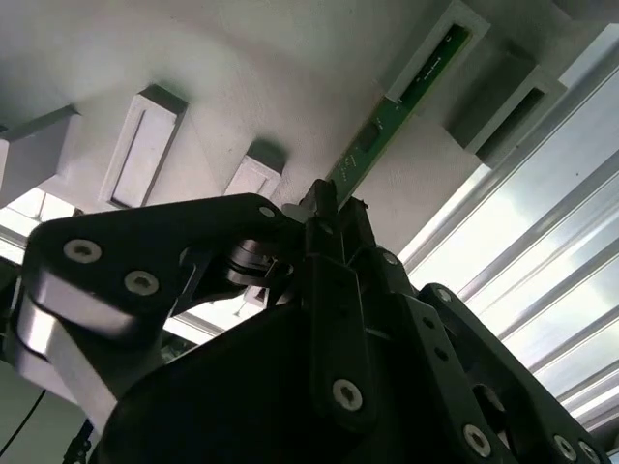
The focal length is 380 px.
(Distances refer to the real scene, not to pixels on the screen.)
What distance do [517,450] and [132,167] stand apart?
0.164m

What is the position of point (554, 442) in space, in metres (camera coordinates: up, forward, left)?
(-0.045, 0.079, -0.051)

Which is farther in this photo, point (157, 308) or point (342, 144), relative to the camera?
point (342, 144)

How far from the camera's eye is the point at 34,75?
0.155m

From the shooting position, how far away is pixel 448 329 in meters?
0.112

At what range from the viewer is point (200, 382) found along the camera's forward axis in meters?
0.062

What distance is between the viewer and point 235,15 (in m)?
0.140

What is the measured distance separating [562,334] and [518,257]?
0.069 metres

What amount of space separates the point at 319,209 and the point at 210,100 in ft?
0.215

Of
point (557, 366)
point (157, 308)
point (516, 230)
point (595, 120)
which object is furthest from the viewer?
point (557, 366)

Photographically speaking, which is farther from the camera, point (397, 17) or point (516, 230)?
point (516, 230)

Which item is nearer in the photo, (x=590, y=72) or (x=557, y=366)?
(x=590, y=72)

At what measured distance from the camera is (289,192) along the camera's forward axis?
177mm

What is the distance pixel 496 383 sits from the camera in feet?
0.320

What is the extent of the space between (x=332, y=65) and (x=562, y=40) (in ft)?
0.282

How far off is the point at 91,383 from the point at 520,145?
18.1 cm

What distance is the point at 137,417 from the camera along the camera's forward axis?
0.175ft

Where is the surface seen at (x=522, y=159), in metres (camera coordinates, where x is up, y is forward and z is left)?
(0.032, 0.173, -0.098)

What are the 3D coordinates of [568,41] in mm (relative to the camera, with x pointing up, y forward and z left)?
(70, 141, -97)

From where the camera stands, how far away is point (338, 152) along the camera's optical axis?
0.167 m

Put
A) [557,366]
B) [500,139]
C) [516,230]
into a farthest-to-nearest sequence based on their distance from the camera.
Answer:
[557,366], [516,230], [500,139]

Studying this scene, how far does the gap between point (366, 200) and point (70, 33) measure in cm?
13.8

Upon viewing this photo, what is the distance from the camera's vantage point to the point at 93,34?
0.145 m
